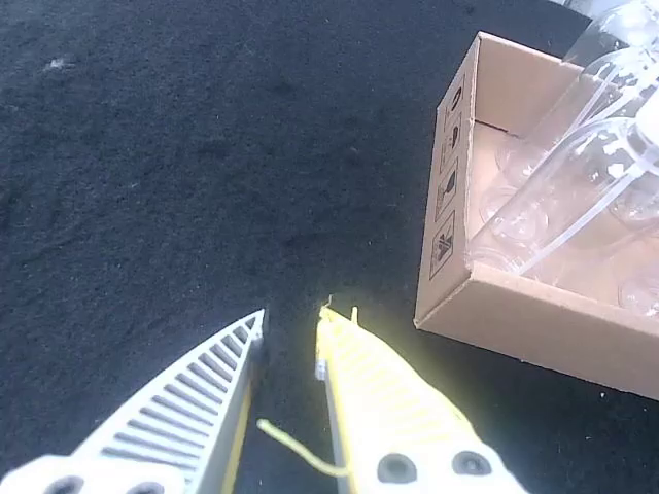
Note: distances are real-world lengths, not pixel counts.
The spot at pixel x=584, y=270 from the spot at pixel x=207, y=134, distance? No need to be exact. Write numbers in words. twenty centimetres
The spot at pixel x=408, y=99 from the spot at pixel x=387, y=217, distance? No need to be exact. Write numbers in words. nine centimetres
The spot at pixel x=529, y=188 from the spot at pixel x=436, y=334, distance? No need to be exact. Write numbers in words. seven centimetres
How far off is the spot at pixel x=207, y=134 from whoever took this picture? No need to be exact. Write numbers in words. twenty-four centimetres
depth from camera for the spot at pixel x=529, y=188
No need to be exact. Write numbers in words. twenty centimetres
i need the depth for the spot at pixel x=436, y=334
No need to be exact. Write numbers in words. twenty centimetres
Between the spot at pixel x=408, y=99 and the spot at pixel x=387, y=217, which is nearer the lens? the spot at pixel x=387, y=217
